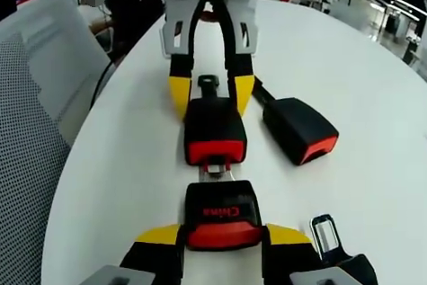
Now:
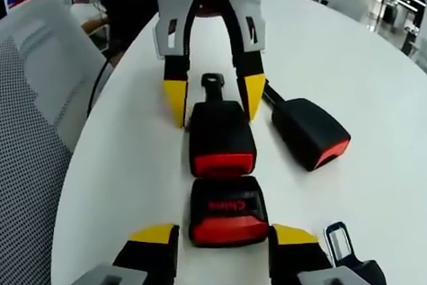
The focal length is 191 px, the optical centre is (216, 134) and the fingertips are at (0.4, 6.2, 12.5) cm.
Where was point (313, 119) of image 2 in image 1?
[302, 116]
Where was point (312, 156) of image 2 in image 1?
[299, 151]
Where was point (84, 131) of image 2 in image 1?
[85, 125]
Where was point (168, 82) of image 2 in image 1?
[173, 78]
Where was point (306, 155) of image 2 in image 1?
[294, 150]
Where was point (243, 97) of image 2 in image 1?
[232, 95]
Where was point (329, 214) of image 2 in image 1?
[316, 206]
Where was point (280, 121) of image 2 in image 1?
[270, 118]
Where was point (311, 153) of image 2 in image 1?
[298, 147]
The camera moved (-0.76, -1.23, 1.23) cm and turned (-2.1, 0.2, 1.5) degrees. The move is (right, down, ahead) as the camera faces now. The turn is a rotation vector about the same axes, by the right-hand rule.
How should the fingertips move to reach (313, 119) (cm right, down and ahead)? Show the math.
Same point in image 1: (302, 116)
Lens distortion: too large to triangulate
Depth by eye ≈ 16.6 cm
Right of the camera ≈ 9.3 cm
Down from the camera ≈ -1.5 cm
Offset = (right, down, depth) - fingertips = (9.3, -1.5, 16.6) - (0.4, 6.2, 12.5) = (8.9, -7.7, 4.1) cm
Would the fingertips close on that exact spot? no
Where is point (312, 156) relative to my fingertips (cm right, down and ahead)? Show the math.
Same point in image 1: (299, 151)
Lens distortion: too large to triangulate
Depth by eye ≈ 14.8 cm
Right of the camera ≈ 8.2 cm
Down from the camera ≈ 1.9 cm
Offset = (right, down, depth) - fingertips = (8.2, 1.9, 14.8) - (0.4, 6.2, 12.5) = (7.8, -4.3, 2.3) cm
Would the fingertips close on that exact spot? no
